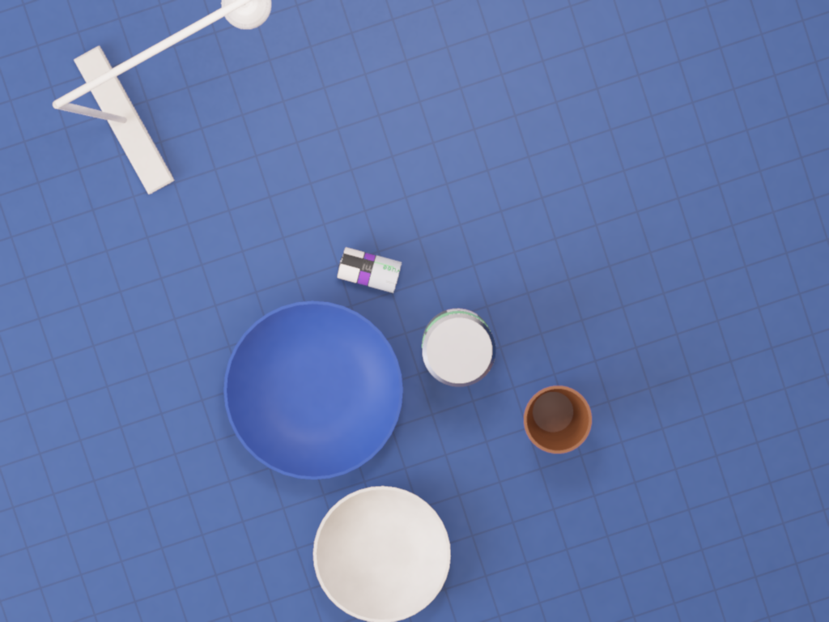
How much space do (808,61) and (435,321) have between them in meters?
0.48

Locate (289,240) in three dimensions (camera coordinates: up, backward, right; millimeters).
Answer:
(74, -2400, -132)

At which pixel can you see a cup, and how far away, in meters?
[557, 419], 2.406 meters

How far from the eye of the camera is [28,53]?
2.39 m

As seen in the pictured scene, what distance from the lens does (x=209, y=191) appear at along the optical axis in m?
2.40

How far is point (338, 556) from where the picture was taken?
241.0 centimetres

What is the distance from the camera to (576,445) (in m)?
2.33

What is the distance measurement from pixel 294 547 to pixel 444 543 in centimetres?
16.1

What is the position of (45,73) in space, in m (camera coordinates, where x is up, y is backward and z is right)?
(0.249, -2.391, -0.386)

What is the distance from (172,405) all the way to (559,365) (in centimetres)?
41.0

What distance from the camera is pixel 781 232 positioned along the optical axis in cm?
239.9

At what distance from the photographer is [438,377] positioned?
2.30 m

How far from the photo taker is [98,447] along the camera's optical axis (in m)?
2.41

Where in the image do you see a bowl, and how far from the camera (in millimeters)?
[312, 389], 2404 millimeters

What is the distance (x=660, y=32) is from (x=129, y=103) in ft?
1.84

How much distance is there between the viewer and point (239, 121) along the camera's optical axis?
2.39 m
